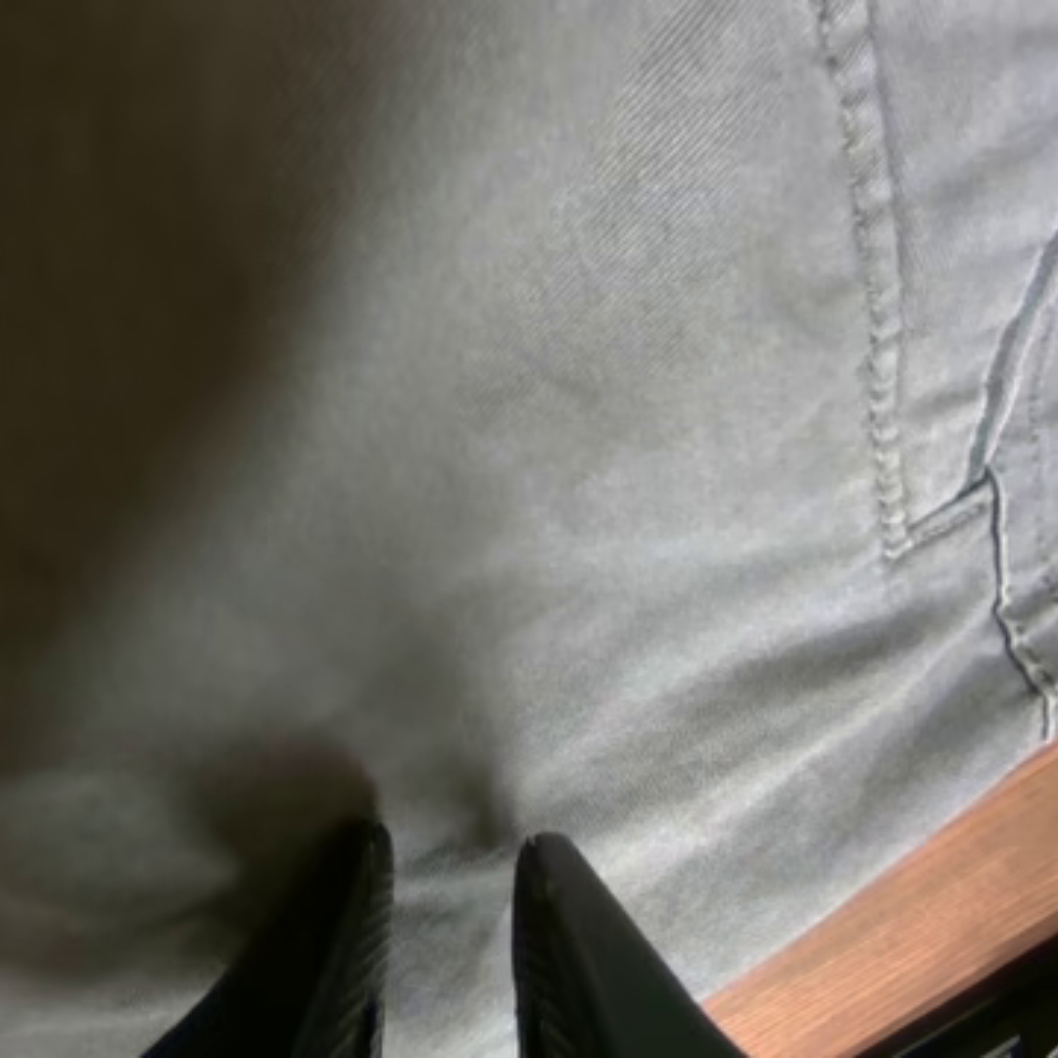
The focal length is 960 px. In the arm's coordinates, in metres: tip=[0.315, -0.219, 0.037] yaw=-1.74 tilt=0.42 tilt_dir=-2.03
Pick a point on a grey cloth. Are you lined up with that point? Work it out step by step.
Grey cloth: at (471, 415)
Where the gripper would land: (352, 669)
Offset right in the image ≈ 0.016 m
Offset up in the image ≈ 0.031 m
Image right, in the arm's axes = (cos(yaw), sin(yaw)) = (cos(-1.74), sin(-1.74)) = (-0.168, -0.986)
Image up, in the arm's axes = (-sin(yaw), cos(yaw)) = (0.986, -0.168)
Move = offset right × image right + offset up × image up = 0.016 × (-0.168, -0.986) + 0.031 × (0.986, -0.168) = (0.028, -0.021) m
Target = tip + move = (0.315, -0.219) + (0.028, -0.021) = (0.343, -0.240) m
Distance to move = √(0.028² + (-0.021)²) = 0.035 m
Lined up (within 0.02 m)? 0.035 ≥ 0.02, so no
